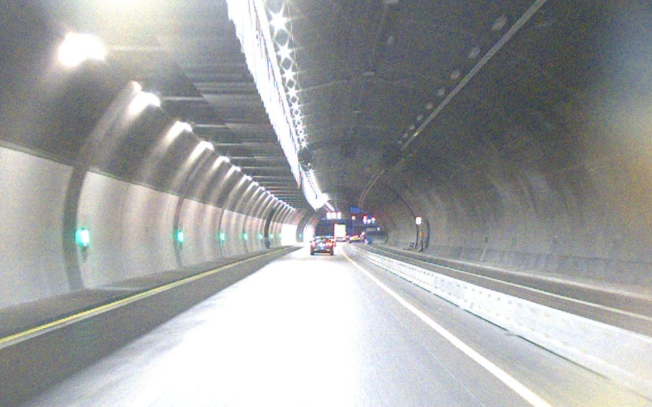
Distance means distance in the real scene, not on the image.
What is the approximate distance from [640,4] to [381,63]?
19.2m

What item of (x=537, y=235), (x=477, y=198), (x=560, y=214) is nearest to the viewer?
(x=560, y=214)

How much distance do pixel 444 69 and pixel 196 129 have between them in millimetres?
9926

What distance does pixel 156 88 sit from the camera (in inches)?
1150

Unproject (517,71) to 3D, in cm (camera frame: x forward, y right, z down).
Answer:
(3651, 651, -432)

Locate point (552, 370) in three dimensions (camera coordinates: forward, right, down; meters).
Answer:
(12.57, 2.69, 1.88)

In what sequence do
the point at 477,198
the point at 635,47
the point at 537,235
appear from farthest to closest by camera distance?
1. the point at 477,198
2. the point at 537,235
3. the point at 635,47

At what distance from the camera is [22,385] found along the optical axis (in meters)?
11.2

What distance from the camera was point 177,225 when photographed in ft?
156

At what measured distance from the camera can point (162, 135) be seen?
3467 cm

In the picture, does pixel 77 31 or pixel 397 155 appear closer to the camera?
pixel 77 31

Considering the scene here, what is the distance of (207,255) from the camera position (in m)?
58.6

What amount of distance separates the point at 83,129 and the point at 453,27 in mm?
13457

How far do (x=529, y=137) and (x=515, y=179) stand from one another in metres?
9.28

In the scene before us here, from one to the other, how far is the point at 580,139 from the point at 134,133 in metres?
16.2

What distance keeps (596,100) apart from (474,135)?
20.8 meters

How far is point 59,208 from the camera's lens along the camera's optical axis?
25952 millimetres

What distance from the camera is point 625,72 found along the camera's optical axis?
29.0 m

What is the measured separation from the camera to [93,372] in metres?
12.4

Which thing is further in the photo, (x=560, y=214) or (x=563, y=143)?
(x=560, y=214)

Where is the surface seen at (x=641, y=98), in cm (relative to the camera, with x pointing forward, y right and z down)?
(2978, 881, -279)

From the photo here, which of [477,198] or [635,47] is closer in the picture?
[635,47]

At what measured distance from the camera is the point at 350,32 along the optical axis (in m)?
35.9
